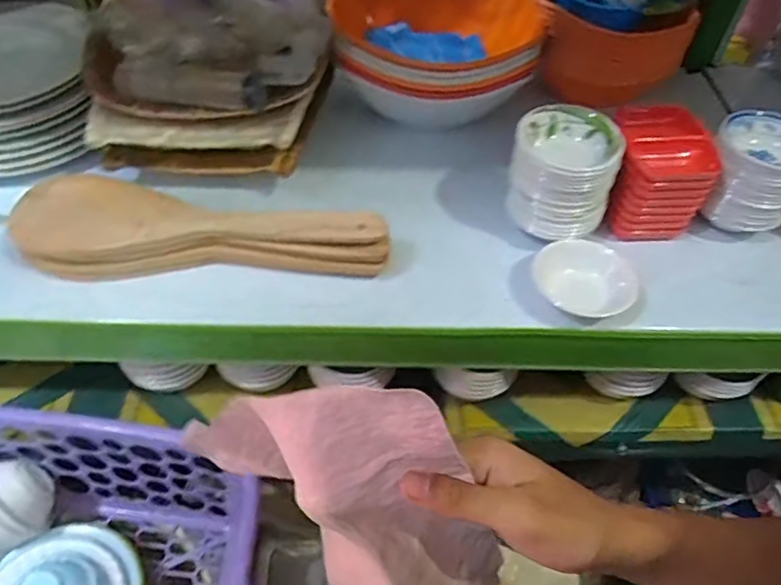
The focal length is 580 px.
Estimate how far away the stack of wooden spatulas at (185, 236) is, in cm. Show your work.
Opposite edges: (7, 227), (388, 227)
True size ≈ 33.5 cm
Size in the image = 388 - 7 = 381 px
Distance from the camera = focal length * true size / size in the image = 580 * 33.5 / 381 = 51.0 cm
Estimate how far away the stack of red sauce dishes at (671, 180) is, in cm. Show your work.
Opposite edges: (664, 104), (664, 239)
True size ≈ 12.7 cm
Size in the image = 239 - 104 = 135 px
Distance from the camera = focal length * true size / size in the image = 580 * 12.7 / 135 = 54.6 cm
